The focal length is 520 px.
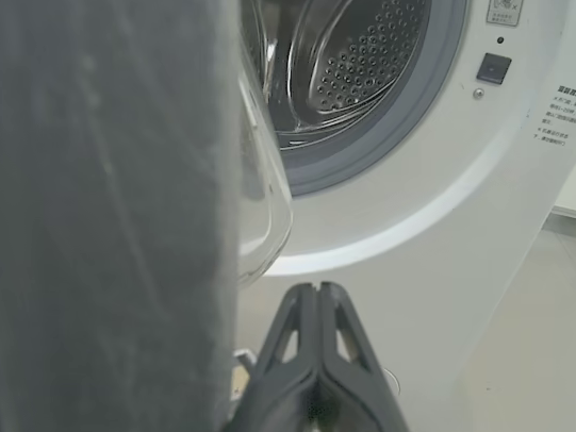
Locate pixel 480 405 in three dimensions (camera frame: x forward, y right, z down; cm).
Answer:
(72.5, 27.2, 26.9)

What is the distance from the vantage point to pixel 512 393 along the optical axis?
2.494ft

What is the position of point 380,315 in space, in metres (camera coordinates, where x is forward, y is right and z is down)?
(0.528, 0.094, 0.101)

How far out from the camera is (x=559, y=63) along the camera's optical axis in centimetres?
37.9

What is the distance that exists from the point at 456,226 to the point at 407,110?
0.115 metres

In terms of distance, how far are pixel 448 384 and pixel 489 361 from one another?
273 mm

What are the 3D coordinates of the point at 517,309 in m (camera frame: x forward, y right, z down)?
(0.940, 0.420, 0.171)

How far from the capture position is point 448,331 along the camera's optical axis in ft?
1.745

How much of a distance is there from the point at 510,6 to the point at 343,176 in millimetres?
187

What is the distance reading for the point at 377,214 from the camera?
48.3cm

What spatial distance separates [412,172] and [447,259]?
0.299 feet

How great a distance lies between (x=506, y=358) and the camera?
0.823m

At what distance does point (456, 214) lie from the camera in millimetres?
456

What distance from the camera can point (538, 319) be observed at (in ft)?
3.035

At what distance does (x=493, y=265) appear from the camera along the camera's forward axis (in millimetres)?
481

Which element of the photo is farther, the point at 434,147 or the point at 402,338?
the point at 402,338

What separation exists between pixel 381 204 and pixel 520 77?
0.515ft

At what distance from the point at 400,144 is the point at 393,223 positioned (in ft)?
0.257

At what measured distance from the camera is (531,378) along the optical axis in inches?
31.32
